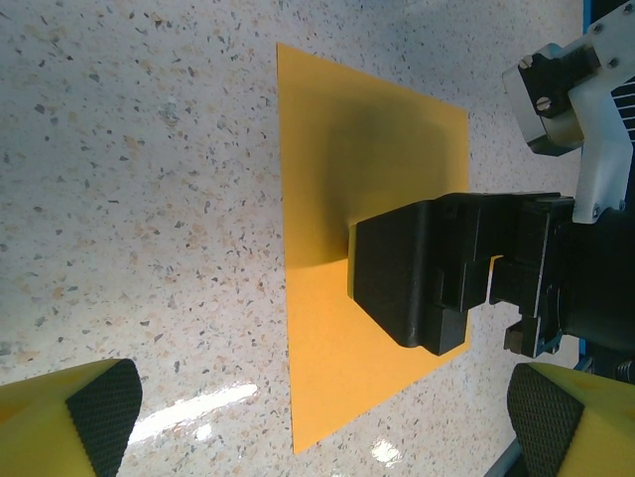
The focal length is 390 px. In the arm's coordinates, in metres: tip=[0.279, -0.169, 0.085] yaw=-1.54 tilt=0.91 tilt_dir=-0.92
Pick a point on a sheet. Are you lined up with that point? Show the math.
Sheet: at (367, 169)
Spot straight below the gripper: (179, 328)
Gap right in the picture ≈ 0.111 m
Gap up in the picture ≈ 0.075 m
Picture right, in the arm's axes = (cos(yaw), sin(yaw)) = (cos(-1.54), sin(-1.54)) = (0.031, -1.000)
Picture up, in the arm's axes = (-sin(yaw), cos(yaw)) = (1.000, 0.031)
Move = gap right · picture right + gap up · picture up = 0.111 · (0.031, -1.000) + 0.075 · (1.000, 0.031) = (0.078, -0.109) m
Target = tip + move = (0.279, -0.169) + (0.078, -0.109) = (0.357, -0.278) m
Length of the move = √(0.078² + (-0.109)²) = 0.134 m
Lined up (within 0.02 m)? 0.134 ≥ 0.02, so no
